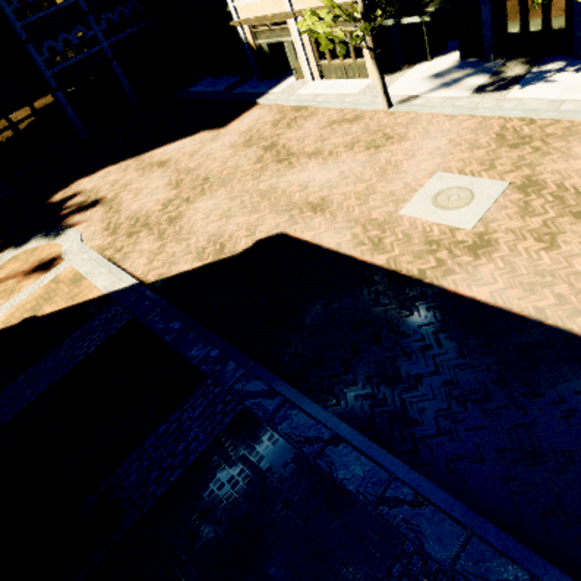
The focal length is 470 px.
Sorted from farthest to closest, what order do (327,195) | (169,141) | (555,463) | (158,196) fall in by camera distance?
(169,141)
(158,196)
(327,195)
(555,463)

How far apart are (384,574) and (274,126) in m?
17.0

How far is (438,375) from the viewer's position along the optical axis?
9.01 meters

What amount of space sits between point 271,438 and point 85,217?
47.1ft

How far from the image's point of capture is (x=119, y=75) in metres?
27.8

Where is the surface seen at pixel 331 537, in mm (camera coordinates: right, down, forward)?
(590, 3622, 7577)

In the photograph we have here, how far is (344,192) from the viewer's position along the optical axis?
46.9 feet

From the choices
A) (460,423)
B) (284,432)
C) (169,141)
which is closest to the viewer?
(460,423)

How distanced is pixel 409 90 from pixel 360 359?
1266 centimetres

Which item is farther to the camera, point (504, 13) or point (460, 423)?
point (504, 13)

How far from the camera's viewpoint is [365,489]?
787 centimetres

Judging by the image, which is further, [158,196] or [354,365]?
[158,196]

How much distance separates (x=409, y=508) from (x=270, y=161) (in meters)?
13.1

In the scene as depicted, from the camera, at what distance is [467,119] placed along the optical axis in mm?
15105

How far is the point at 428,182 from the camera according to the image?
1331 cm

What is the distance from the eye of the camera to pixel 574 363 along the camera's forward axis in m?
8.38

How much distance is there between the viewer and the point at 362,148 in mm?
15917

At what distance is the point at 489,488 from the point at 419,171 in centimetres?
907

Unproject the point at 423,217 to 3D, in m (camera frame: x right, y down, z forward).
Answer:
(3.47, -1.97, 12.28)

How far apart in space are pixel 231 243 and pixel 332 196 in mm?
3444

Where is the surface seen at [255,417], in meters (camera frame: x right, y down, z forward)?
(-0.70, 2.40, 9.46)

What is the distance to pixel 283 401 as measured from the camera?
9.49 meters

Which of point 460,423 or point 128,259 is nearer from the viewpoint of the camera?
point 460,423
